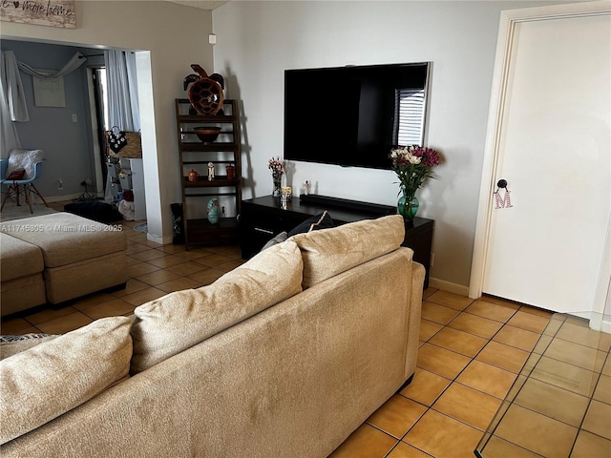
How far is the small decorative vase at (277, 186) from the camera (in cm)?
428.9
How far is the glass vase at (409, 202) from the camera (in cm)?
337.7
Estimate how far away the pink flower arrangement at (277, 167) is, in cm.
425.8
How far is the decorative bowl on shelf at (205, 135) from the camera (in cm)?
454.3
